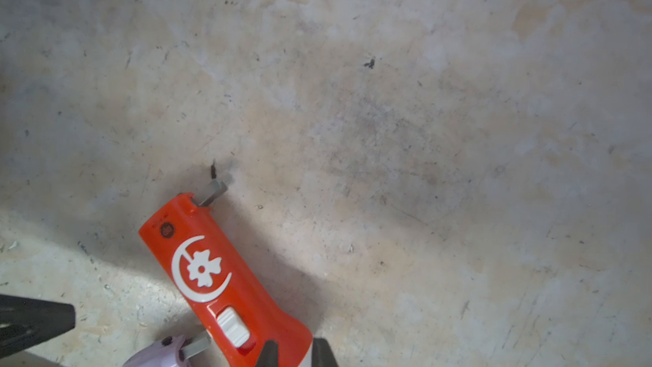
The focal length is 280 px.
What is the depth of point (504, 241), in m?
0.163
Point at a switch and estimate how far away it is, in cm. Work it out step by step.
Position in the image: (232, 325)
Opposite edges: (222, 312), (245, 343)
Span in the image = sqrt((245 - 222)^2 + (343 - 312)^2) = 39 px
Real span ≈ 1.8 cm
Distance from the camera = focal length * real span / span in the image = 280 * 1.8 / 39 = 12.9 cm
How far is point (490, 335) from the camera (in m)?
0.167
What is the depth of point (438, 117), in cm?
16.2
